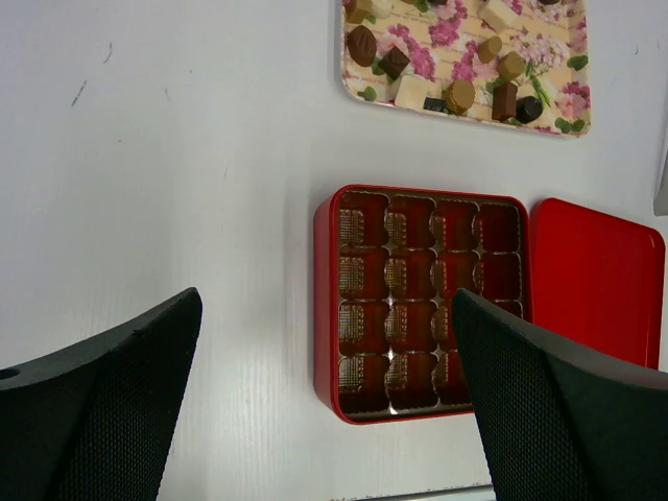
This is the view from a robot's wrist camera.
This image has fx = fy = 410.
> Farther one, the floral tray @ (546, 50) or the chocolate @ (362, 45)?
the floral tray
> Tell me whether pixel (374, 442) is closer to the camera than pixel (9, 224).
No.
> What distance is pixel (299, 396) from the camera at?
Estimated at 0.344 metres.
